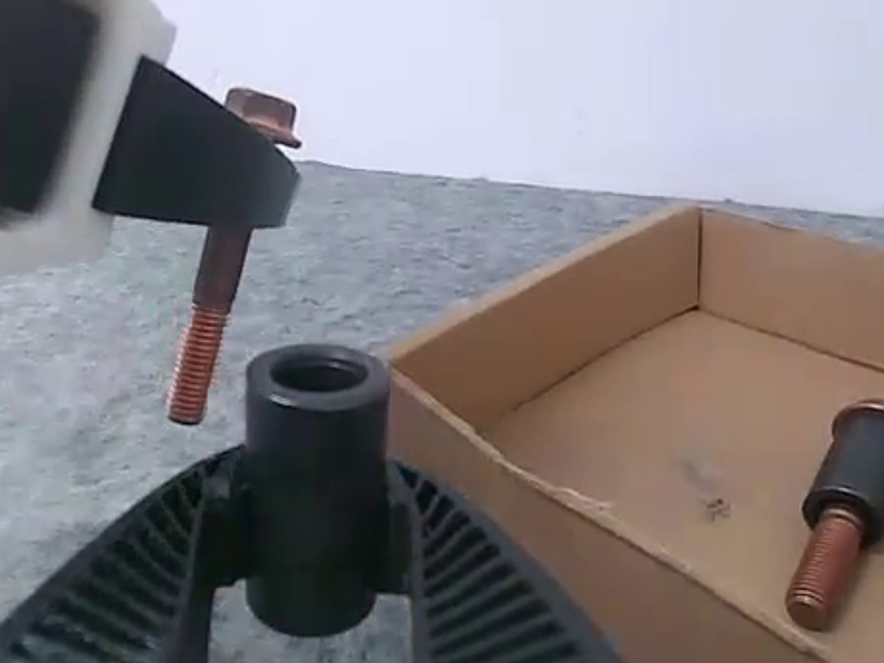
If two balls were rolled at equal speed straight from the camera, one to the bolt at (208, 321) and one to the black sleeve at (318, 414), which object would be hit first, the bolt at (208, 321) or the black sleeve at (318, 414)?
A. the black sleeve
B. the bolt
A
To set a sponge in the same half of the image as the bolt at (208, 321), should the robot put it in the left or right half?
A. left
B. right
A
